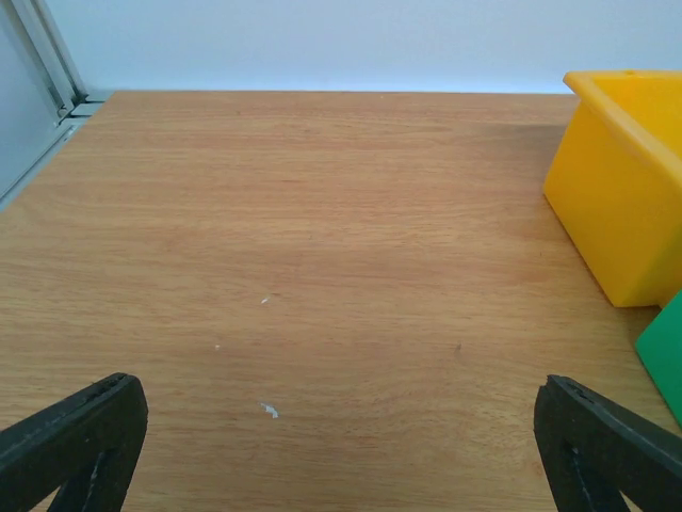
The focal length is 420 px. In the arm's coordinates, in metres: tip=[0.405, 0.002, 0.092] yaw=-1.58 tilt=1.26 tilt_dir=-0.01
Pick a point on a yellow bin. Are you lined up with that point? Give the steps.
Yellow bin: at (614, 178)
Going straight down, the gripper lands at: (340, 506)
Error right in the picture ≈ 0.133 m
Error up in the picture ≈ 0.128 m
Picture right, in the arm's axes = (cos(yaw), sin(yaw)) = (cos(-1.58), sin(-1.58)) = (-0.009, -1.000)
Picture up, in the arm's axes = (-sin(yaw), cos(yaw)) = (1.000, -0.009)
Move = error right · picture right + error up · picture up = 0.133 · (-0.009, -1.000) + 0.128 · (1.000, -0.009) = (0.127, -0.134) m
Goal = tip + move = (0.405, 0.002) + (0.127, -0.134) = (0.532, -0.132) m
Length of the move = √(0.127² + (-0.134)²) = 0.185 m
Lined up (within 0.02 m)? 0.185 ≥ 0.02, so no
